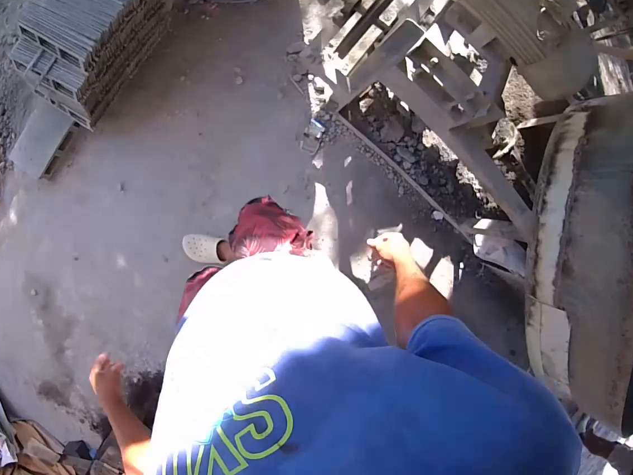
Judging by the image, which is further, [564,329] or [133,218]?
[133,218]

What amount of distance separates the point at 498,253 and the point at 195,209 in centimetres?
120.2

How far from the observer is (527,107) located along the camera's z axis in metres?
1.390

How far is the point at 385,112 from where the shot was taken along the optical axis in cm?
135.7

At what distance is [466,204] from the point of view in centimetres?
144.6

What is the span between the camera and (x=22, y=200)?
1047mm

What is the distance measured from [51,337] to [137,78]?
3.909 ft

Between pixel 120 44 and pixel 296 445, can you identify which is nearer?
pixel 296 445

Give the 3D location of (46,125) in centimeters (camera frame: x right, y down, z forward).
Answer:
(-103.9, -46.5, 98.9)

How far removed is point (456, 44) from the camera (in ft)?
4.878

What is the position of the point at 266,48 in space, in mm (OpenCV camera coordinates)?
(-180, -796, 1275)

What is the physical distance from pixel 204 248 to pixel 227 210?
17.3 centimetres

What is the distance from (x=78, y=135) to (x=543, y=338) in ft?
6.180

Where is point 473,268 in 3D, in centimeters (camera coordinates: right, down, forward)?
(76.4, 13.9, 153.4)

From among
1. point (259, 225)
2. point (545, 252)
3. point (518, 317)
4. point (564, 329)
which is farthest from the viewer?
point (518, 317)

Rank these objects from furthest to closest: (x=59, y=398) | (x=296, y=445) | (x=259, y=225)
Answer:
(x=59, y=398), (x=259, y=225), (x=296, y=445)

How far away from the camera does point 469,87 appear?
0.738m

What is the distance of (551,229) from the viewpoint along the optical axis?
0.898 m

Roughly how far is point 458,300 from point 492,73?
1.133 meters

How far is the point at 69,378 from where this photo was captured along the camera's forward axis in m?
1.157

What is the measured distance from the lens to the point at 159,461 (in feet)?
0.652

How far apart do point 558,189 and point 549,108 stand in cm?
67.5

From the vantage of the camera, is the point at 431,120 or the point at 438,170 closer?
the point at 431,120
